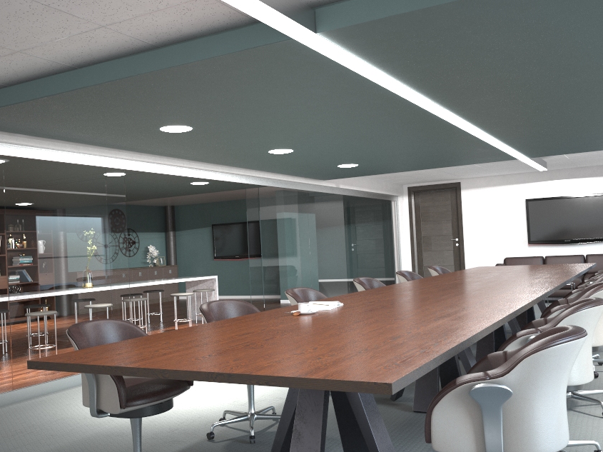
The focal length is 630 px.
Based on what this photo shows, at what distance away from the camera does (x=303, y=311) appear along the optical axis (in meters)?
3.33

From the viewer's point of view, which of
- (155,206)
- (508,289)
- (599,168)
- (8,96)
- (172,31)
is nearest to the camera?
(172,31)

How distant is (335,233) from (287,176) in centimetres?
172

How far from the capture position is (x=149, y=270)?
45.8 ft

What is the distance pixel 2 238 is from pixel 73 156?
970 millimetres

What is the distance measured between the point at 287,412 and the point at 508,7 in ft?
6.54

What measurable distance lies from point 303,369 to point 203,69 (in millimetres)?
2080

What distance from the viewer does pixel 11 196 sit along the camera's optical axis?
4.88 meters

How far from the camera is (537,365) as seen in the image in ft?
6.04

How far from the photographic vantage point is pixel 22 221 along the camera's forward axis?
4.95m

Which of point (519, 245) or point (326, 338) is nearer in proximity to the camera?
point (326, 338)

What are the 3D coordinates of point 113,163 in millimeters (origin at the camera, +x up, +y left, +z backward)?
(567, 1718, -5811)

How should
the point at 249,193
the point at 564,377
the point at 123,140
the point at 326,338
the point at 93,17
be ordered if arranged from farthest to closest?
1. the point at 249,193
2. the point at 123,140
3. the point at 93,17
4. the point at 326,338
5. the point at 564,377

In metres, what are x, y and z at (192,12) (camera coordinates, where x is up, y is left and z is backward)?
(1.01, 0.52, -3.01)

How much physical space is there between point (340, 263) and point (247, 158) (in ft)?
11.8

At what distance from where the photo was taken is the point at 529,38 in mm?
3136

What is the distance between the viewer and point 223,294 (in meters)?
14.5

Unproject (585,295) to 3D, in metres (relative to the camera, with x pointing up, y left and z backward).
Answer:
(-0.40, -1.64, -3.63)

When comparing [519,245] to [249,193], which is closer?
[249,193]

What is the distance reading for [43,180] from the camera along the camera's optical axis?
5144 millimetres

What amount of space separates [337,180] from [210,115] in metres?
5.41

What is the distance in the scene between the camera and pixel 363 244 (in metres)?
10.7

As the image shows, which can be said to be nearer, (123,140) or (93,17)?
(93,17)
